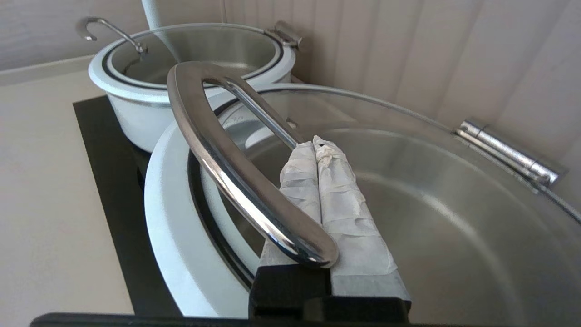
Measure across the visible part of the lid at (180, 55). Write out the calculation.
True size: about 29.2 cm
Opposite edges: (107, 65), (279, 43)
Size in pixels = sqrt((279 - 107)^2 + (65 - 43)^2) = 173 px
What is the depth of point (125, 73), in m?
0.461
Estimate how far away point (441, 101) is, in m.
0.411
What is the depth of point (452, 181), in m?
0.355
